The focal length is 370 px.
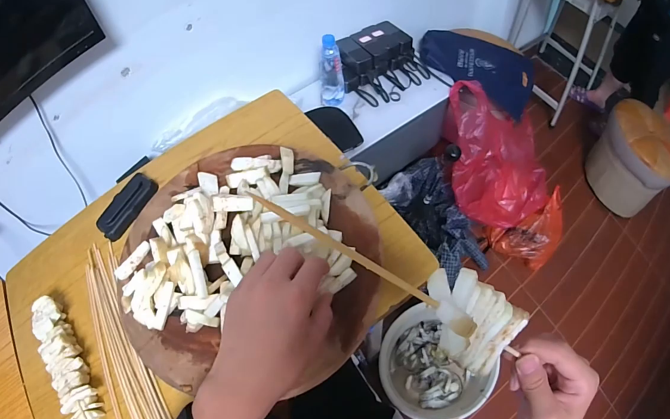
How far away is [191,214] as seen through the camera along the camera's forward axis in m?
0.39

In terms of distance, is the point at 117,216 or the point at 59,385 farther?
the point at 117,216

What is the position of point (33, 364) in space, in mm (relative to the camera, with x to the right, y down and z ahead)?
(-445, 226, 372)

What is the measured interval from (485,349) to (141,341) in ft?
1.15

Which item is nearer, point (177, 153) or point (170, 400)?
point (170, 400)

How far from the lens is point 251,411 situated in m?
0.25

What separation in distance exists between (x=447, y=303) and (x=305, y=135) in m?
0.38

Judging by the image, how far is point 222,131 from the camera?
555mm

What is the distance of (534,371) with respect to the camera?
24.1 centimetres

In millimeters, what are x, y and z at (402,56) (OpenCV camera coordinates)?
(218, -476, 1068)

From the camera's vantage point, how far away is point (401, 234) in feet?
1.46

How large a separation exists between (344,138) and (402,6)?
0.61 metres

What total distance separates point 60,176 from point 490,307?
922 millimetres

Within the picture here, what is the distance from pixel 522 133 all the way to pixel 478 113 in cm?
35.1

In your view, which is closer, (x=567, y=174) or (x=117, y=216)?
(x=117, y=216)

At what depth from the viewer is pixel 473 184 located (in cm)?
106.5

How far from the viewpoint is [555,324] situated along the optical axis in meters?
1.12

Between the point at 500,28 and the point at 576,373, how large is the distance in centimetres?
158.4

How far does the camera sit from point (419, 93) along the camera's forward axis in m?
1.06

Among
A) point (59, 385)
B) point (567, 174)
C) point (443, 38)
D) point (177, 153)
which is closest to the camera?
point (59, 385)

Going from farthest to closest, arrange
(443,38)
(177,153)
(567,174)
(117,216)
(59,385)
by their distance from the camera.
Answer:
(567,174) → (443,38) → (177,153) → (117,216) → (59,385)

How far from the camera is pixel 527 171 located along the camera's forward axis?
46.49 inches

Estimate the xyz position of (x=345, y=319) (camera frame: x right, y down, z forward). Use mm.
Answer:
(12, 111, 360)
